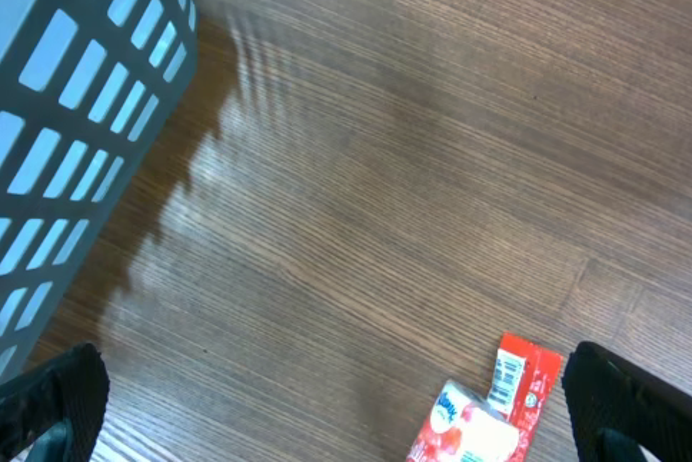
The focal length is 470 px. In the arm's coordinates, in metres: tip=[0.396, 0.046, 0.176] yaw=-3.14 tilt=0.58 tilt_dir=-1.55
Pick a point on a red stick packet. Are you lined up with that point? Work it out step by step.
Red stick packet: pixel (526, 371)
Where the gripper would land: (339, 300)
Gap right in the image: about 0.110 m
Gap up in the image: about -0.039 m
Image right, in the arm's axes = (cos(yaw), sin(yaw)) = (cos(-3.14), sin(-3.14)) = (-1.000, -0.002)
Image up, in the arm's axes = (-sin(yaw), cos(yaw)) = (0.002, -1.000)
Move = gap right * image right + gap up * image up = 0.110 * (-1.000, -0.002) + (-0.039) * (0.002, -1.000) = (-0.110, 0.039) m
Goal = tip + move = (0.396, 0.046) + (-0.110, 0.039) = (0.286, 0.085) m
Distance to move = sqrt((-0.110)^2 + 0.039^2) = 0.117 m
Lined up (within 0.02 m)? 0.117 >= 0.02, so no
